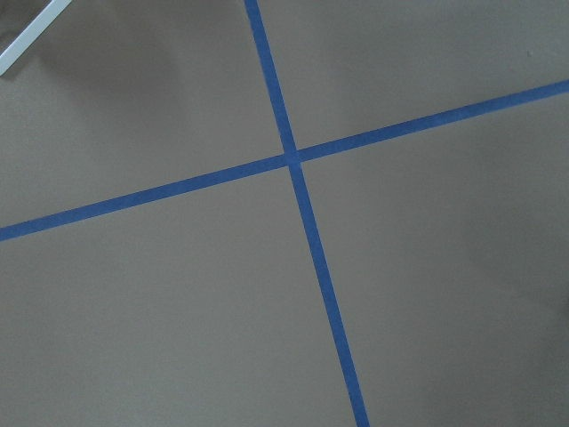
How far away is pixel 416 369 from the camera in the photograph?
0.333 m

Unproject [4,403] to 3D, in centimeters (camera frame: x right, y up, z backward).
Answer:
(-22.3, -14.9, -32.6)

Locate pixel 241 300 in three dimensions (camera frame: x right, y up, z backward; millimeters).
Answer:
(-35, -67, -328)

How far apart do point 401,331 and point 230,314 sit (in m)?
0.137

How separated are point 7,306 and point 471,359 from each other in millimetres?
372

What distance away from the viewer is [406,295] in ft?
1.086

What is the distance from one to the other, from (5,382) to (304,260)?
0.841 ft

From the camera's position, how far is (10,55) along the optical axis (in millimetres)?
315

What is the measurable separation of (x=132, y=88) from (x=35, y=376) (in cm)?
24.1

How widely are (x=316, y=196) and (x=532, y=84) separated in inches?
7.71

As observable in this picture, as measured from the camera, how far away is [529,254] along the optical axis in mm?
333

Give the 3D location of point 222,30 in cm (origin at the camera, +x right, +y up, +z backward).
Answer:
(-4.9, 14.5, -32.4)

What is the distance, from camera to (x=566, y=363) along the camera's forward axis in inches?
13.19

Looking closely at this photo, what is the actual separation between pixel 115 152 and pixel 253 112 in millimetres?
113

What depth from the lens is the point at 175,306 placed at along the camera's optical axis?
1.074 ft

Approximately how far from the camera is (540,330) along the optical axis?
13.15 inches

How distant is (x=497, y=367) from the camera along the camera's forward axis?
334mm

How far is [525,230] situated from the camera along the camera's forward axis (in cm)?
33.2
